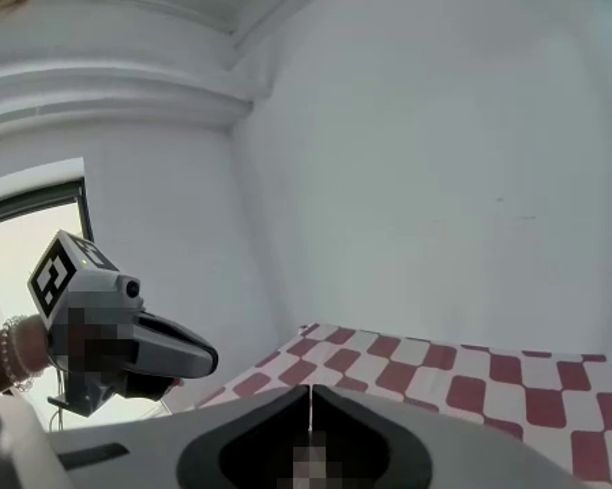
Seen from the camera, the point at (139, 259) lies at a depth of 991mm.
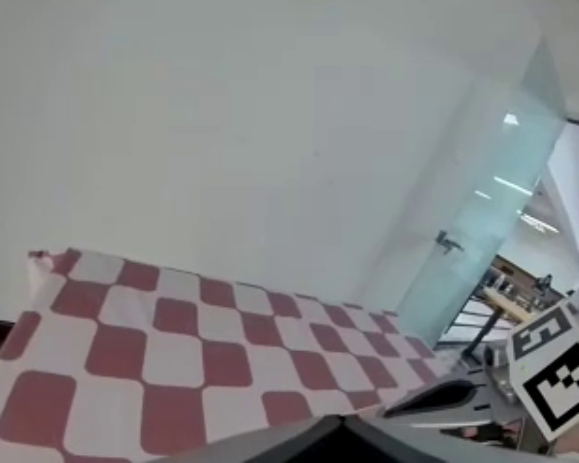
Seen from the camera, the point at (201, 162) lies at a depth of 994mm.
